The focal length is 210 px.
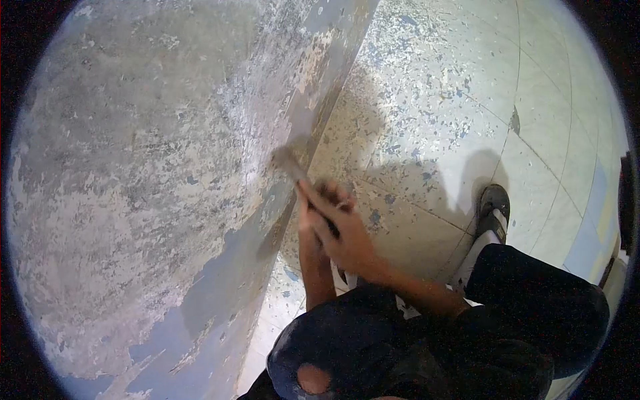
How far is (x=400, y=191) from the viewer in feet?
1.458

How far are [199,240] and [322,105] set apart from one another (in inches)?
12.38

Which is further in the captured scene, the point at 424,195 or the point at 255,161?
the point at 424,195

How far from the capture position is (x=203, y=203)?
177 mm

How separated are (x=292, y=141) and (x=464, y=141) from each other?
0.384 metres

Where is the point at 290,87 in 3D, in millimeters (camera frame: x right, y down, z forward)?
(-39, -149, 230)

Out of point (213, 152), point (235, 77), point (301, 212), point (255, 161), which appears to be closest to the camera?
point (235, 77)

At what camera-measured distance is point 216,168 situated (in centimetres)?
17.6

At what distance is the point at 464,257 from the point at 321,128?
18.38 inches

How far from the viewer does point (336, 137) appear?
0.447 metres

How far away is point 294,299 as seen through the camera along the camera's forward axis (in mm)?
600

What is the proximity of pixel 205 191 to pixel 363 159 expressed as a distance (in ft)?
1.159

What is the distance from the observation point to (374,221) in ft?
1.557

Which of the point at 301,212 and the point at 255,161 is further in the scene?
the point at 301,212

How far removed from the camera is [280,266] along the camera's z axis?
0.577m

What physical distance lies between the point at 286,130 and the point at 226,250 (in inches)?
7.50

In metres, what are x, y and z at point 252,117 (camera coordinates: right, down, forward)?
(-0.072, -0.091, 0.192)

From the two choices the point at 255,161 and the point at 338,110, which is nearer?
the point at 255,161

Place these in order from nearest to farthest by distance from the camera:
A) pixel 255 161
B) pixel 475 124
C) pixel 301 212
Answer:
pixel 255 161, pixel 301 212, pixel 475 124

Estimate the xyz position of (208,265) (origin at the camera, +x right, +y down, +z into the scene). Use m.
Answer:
(-0.143, 0.078, 0.224)

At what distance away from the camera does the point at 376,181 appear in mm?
452

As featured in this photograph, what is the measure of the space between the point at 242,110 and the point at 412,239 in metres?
0.449

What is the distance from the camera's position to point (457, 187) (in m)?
0.406
